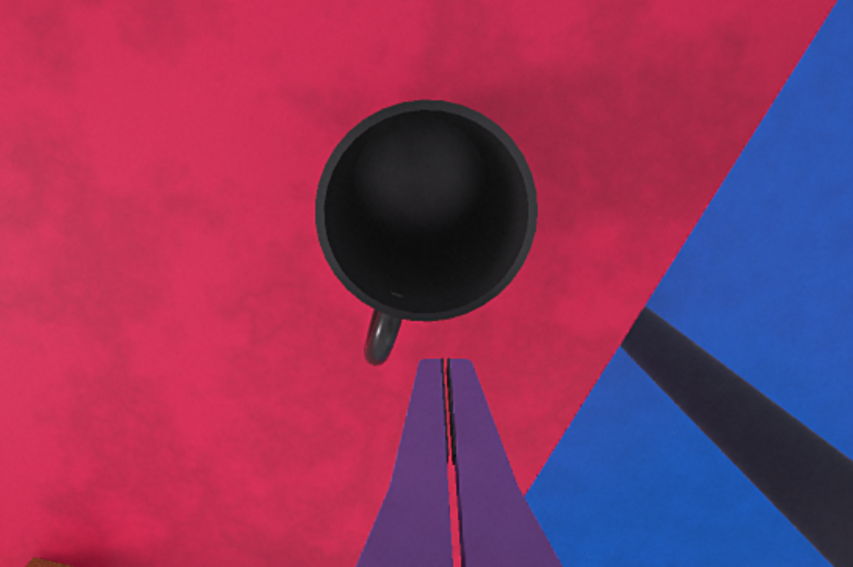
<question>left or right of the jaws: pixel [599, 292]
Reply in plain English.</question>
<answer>Right.</answer>
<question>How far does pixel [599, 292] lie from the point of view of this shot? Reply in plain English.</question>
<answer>Around 11.2 inches.</answer>
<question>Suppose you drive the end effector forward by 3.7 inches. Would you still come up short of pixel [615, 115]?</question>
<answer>Yes</answer>
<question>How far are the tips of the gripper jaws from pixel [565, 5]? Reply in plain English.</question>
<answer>My estimate: 7.7 inches.</answer>
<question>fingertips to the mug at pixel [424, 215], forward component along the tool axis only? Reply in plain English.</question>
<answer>About 5.2 inches.</answer>
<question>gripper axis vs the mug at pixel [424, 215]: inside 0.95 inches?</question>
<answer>No</answer>
